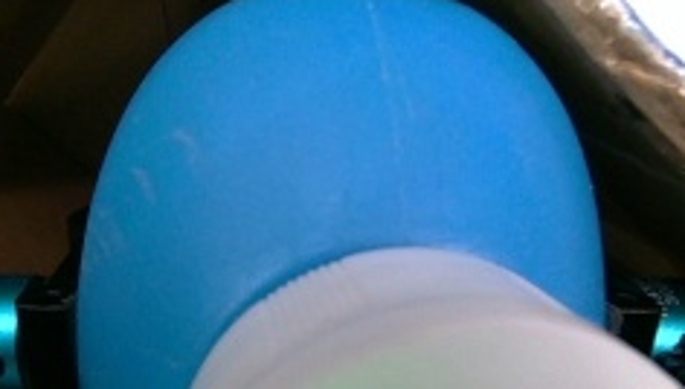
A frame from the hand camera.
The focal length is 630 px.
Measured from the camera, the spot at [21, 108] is 20 centimeters away.
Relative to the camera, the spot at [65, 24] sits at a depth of 20 centimeters.
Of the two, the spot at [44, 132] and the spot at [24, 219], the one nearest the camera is the spot at [24, 219].
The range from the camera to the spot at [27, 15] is 17 centimeters.
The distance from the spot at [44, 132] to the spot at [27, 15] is 5 centimeters.
